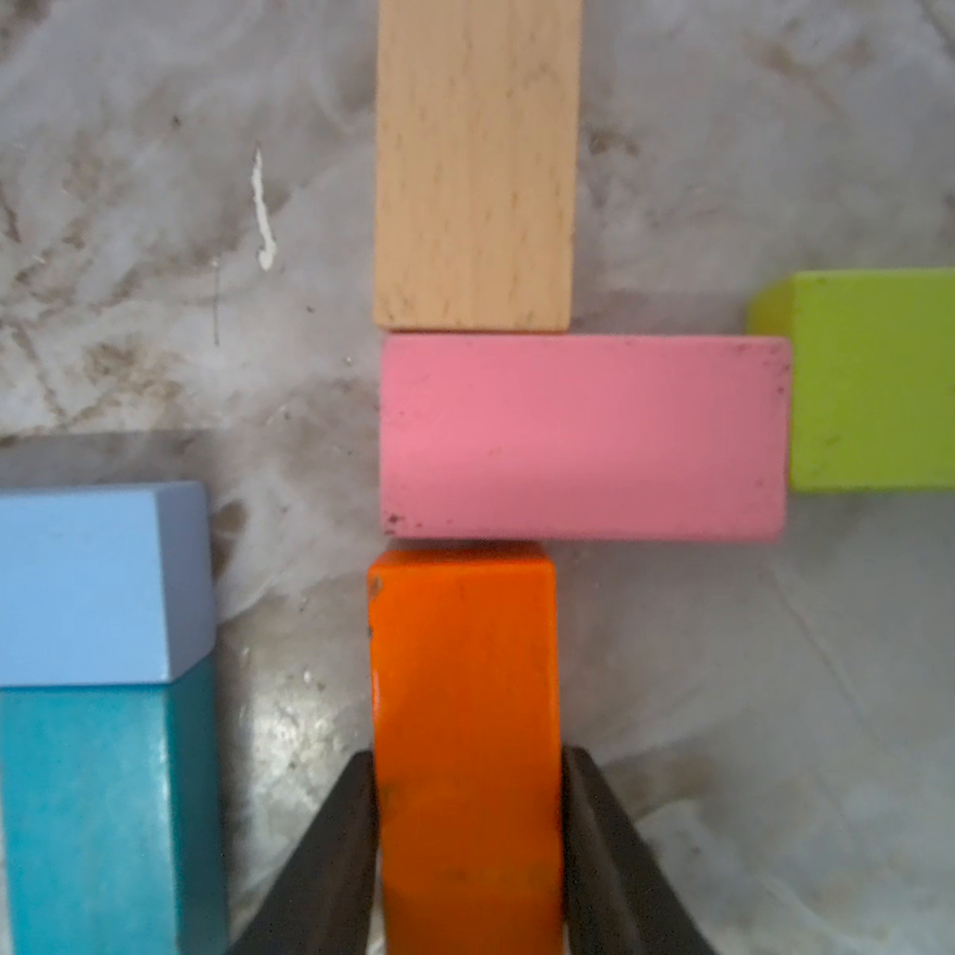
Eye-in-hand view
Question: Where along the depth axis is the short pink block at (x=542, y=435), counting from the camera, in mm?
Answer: 79 mm

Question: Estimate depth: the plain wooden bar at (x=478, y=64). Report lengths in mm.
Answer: 77 mm

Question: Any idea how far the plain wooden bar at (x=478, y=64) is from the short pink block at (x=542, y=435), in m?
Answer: 0.050 m

